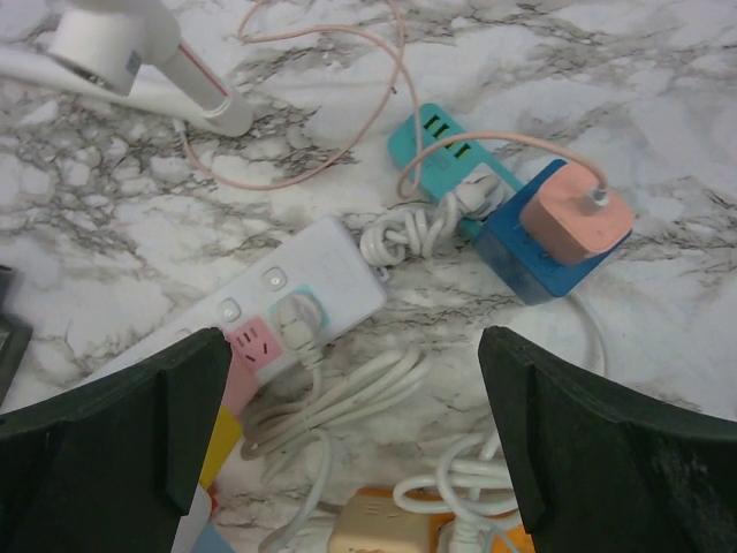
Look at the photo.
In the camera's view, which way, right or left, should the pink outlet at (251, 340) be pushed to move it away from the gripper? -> left
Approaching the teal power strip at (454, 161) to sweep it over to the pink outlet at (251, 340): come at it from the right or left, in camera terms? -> right
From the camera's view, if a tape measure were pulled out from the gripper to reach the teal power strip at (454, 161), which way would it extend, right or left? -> right
